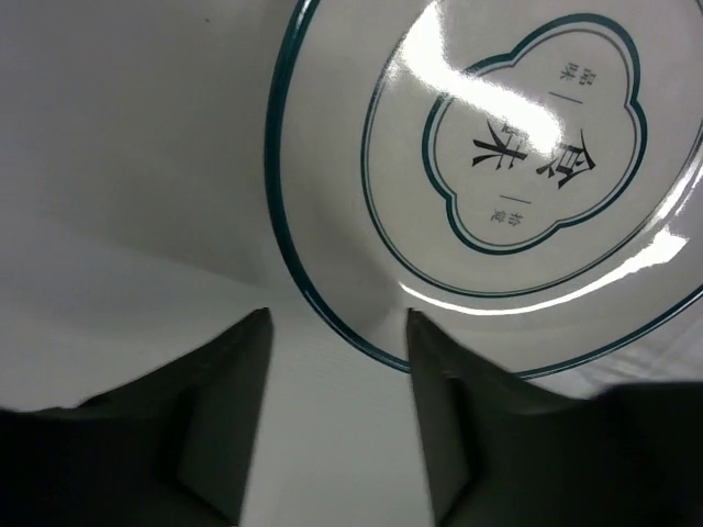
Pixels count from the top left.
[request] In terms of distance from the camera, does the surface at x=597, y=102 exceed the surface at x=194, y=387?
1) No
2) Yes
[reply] 2
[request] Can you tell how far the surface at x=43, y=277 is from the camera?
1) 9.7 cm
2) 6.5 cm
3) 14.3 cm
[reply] 3
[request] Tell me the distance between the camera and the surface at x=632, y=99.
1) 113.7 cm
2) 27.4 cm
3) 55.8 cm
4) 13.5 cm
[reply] 4
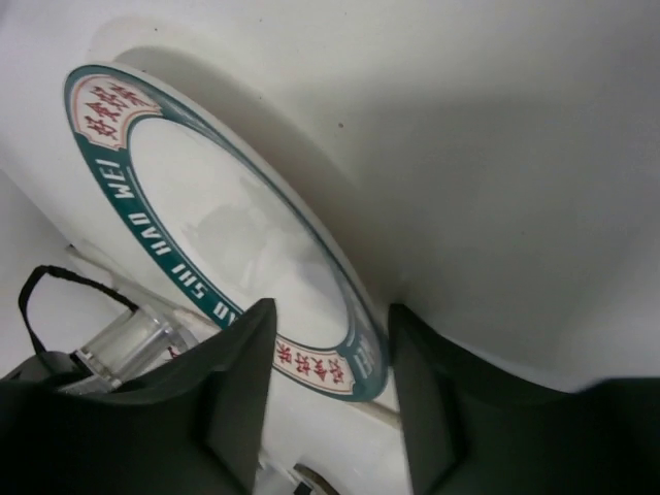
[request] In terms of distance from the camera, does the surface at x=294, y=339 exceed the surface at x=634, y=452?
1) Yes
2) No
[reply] 1
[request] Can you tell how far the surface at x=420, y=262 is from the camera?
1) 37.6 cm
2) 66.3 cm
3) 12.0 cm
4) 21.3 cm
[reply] 3
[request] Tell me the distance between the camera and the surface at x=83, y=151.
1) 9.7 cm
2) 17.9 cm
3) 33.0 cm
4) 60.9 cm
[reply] 2
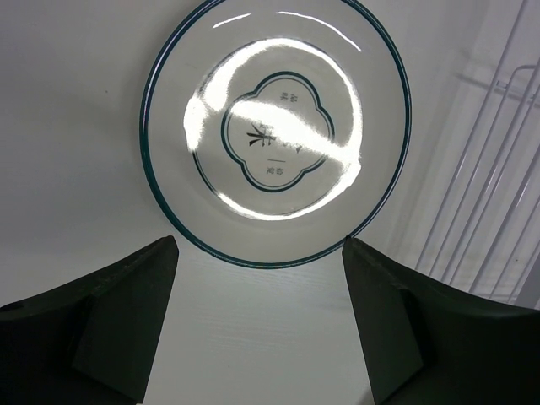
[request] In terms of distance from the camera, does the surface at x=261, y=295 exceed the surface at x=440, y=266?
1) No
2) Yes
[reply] 1
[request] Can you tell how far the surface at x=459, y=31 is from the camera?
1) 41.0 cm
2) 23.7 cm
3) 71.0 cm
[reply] 2
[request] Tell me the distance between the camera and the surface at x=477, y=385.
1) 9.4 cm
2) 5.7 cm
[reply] 2
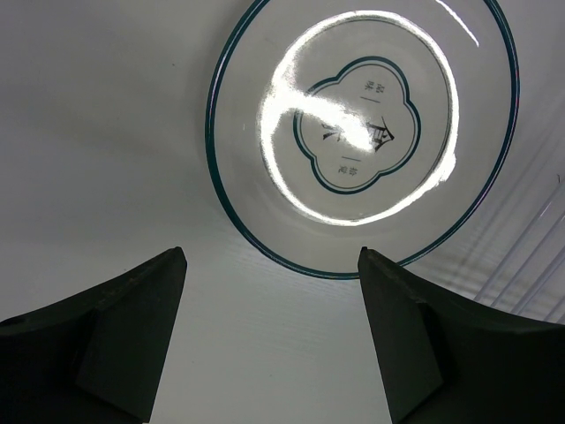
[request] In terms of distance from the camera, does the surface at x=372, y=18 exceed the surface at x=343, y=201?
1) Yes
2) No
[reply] 2
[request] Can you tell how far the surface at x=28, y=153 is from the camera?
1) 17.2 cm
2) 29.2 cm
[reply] 1
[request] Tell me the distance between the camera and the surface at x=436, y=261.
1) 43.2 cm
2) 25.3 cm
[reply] 2
